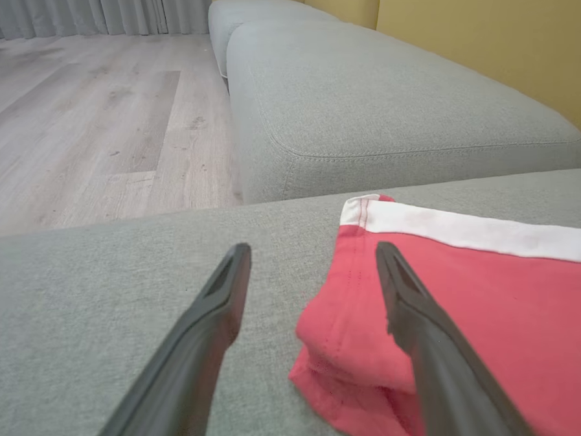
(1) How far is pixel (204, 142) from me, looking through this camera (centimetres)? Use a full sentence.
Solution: Pixel (204, 142) appears at a camera distance of 119.1 cm.
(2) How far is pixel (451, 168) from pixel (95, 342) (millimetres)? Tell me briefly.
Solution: Straight-line distance, pixel (451, 168) to pixel (95, 342): 441 mm.
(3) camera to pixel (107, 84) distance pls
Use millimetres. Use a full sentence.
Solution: Along the camera's viewing axis, pixel (107, 84) is 1723 mm out.
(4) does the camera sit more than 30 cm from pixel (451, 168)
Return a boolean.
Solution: true
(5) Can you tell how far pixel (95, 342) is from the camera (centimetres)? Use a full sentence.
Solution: The estimated depth of pixel (95, 342) from the camera is 14.9 cm.
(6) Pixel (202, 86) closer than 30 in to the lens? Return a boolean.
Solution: false
